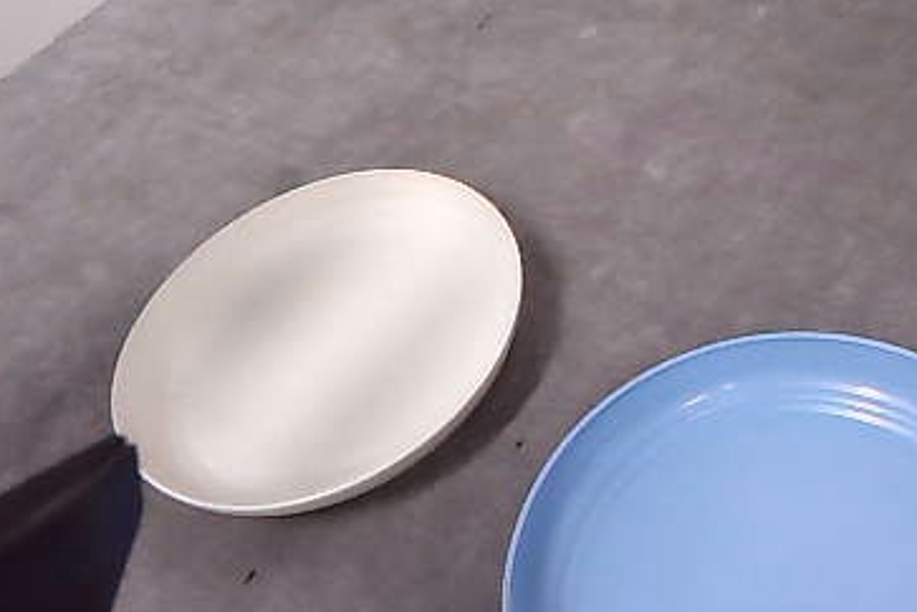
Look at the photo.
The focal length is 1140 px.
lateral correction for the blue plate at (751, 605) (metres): right by 0.068
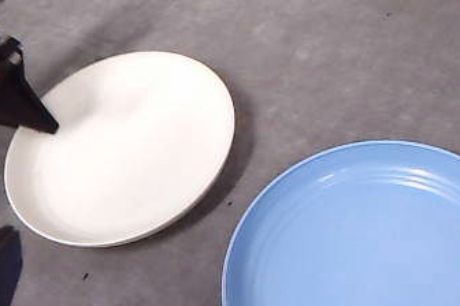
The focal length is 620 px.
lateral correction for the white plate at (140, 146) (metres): left by 0.094
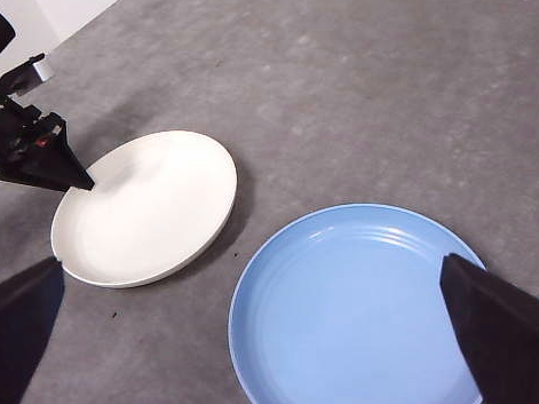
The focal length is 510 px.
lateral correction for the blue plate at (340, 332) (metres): right by 0.068
